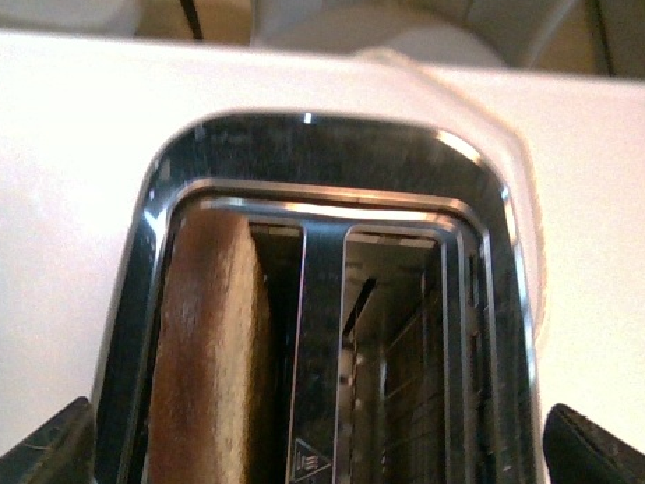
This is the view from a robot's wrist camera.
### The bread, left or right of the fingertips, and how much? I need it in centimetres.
2.5 to the left

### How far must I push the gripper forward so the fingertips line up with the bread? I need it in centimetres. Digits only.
3.1

